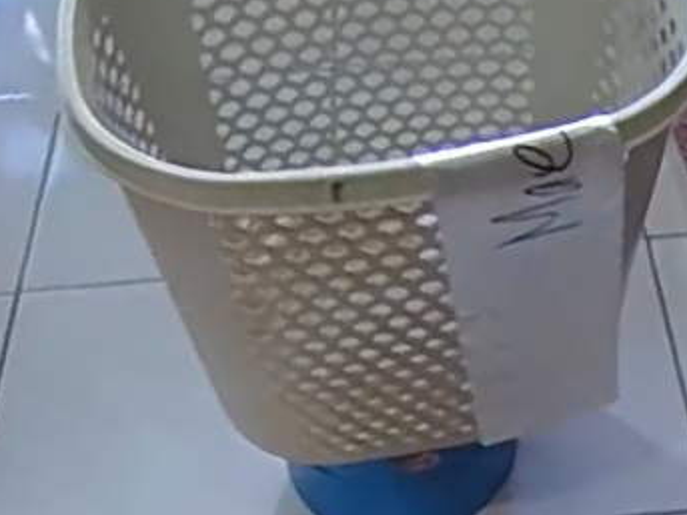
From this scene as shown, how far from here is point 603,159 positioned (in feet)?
2.403

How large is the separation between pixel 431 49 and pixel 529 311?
0.924 feet

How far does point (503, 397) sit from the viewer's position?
37.85 inches

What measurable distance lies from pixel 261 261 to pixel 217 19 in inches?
10.26

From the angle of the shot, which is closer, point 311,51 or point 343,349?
point 343,349

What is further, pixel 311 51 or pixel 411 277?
pixel 311 51

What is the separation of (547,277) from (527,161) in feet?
0.451

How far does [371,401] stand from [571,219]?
0.266 m

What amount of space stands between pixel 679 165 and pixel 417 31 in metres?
0.527

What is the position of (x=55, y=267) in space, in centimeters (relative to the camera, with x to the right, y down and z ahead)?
(-35.3, 1.5, 147.5)

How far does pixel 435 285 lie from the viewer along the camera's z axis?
83.2cm

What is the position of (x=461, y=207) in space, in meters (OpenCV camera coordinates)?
(0.080, -0.033, 0.748)

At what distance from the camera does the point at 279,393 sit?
3.067 ft

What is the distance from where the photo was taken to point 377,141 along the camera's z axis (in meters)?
1.091

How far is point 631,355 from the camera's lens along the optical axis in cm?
131.0

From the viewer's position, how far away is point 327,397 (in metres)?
0.935

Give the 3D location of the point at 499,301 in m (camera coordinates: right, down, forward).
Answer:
(0.121, 0.034, 0.856)

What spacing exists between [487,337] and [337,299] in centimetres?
13.9

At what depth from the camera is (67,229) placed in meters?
1.529

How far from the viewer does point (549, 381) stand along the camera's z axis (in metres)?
0.960
